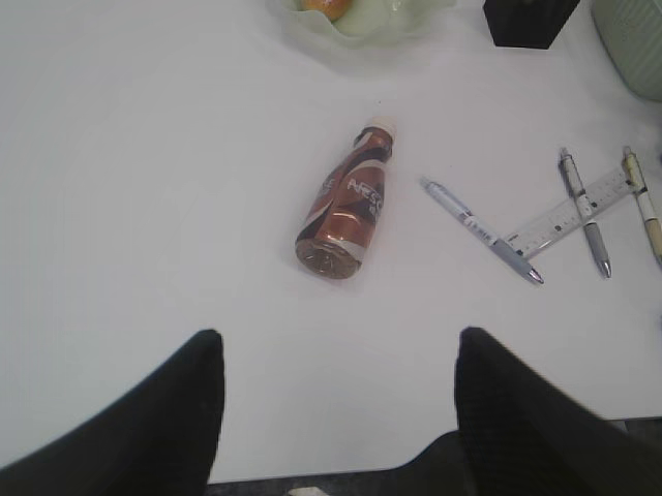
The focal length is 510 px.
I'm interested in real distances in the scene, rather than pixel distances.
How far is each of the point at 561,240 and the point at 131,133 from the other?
42.6 cm

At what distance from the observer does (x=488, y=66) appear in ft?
1.969

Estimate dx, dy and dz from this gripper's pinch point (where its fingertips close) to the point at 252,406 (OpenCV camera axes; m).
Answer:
(-0.062, 0.102, 0.267)

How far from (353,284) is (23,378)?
0.261 m

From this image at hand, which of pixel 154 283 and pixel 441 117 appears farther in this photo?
pixel 441 117

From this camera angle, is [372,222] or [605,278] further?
[605,278]

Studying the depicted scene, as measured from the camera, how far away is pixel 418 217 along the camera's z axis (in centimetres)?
48.9

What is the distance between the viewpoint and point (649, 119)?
59.9 cm

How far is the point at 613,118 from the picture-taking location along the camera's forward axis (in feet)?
1.939

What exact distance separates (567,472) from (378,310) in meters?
0.372

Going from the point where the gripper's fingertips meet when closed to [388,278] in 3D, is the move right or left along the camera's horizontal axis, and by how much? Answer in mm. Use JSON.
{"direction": "right", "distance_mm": 49}

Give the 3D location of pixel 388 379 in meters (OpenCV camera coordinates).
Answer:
(0.046, 0.120, 0.413)

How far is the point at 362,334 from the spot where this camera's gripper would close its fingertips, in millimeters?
312

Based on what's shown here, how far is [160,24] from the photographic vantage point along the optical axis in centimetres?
55.3

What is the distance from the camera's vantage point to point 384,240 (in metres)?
0.472

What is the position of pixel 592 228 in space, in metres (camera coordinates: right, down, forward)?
(0.255, -0.002, 0.502)

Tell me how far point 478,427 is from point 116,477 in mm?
70

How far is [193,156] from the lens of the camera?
0.482 metres

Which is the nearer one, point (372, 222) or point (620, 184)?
point (372, 222)

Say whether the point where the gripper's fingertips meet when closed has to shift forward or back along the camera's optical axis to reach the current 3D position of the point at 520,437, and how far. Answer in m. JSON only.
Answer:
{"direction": "back", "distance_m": 0.036}

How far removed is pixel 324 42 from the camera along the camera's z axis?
0.577 metres

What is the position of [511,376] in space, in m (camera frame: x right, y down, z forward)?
(0.033, 0.027, 0.094)

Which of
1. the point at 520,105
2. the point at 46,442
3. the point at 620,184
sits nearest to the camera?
the point at 46,442

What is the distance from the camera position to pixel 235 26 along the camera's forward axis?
1.868ft

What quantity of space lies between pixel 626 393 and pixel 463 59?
0.389 meters

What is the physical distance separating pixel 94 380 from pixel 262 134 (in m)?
0.265

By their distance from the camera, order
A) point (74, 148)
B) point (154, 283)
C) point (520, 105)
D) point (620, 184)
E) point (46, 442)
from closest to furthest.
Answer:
point (46, 442) < point (154, 283) < point (74, 148) < point (620, 184) < point (520, 105)
